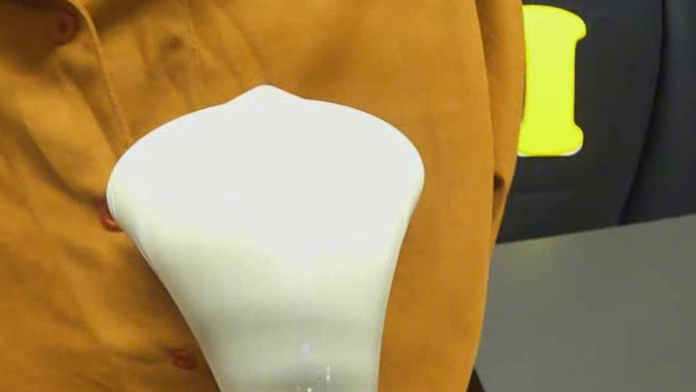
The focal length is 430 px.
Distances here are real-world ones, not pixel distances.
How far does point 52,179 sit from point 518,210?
0.839 m

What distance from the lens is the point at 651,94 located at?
31.21 inches

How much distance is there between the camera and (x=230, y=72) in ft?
0.506

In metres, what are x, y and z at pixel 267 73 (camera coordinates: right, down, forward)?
(-0.030, -0.055, 0.158)

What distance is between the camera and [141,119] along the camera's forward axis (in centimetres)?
15.2

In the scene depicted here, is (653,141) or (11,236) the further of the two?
(653,141)

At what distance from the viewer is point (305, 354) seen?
101 mm

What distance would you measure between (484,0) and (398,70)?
0.232 ft

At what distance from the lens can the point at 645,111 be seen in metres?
0.809

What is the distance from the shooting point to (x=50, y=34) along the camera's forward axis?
0.131m

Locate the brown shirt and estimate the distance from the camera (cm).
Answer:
[17, 150], 14.5 cm

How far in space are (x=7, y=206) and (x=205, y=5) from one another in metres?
0.133

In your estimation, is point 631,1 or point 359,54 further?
point 631,1

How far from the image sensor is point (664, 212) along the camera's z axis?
0.862 meters

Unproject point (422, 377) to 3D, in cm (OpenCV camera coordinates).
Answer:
(4.2, 10.9, 20.5)

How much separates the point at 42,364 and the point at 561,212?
0.951 metres

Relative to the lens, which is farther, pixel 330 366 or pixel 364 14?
pixel 364 14

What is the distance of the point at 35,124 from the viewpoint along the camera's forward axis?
0.140 m

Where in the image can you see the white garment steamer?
(273,228)
